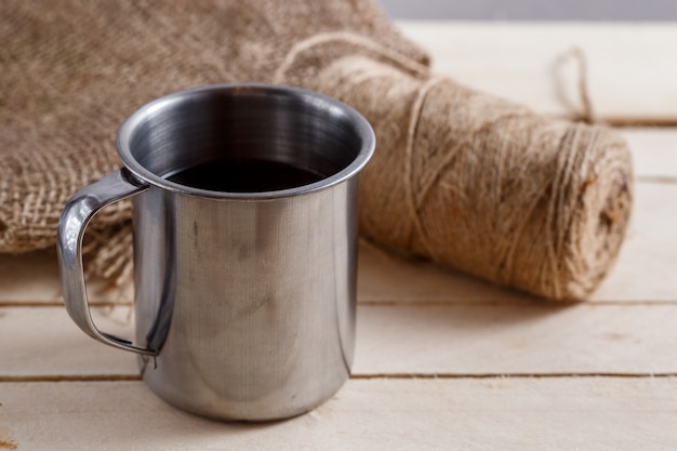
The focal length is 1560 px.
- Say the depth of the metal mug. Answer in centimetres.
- Estimated at 48.2 cm.
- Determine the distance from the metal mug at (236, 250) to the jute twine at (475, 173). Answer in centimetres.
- ~13.0 cm
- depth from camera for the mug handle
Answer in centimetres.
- Looks like 47.6 cm.
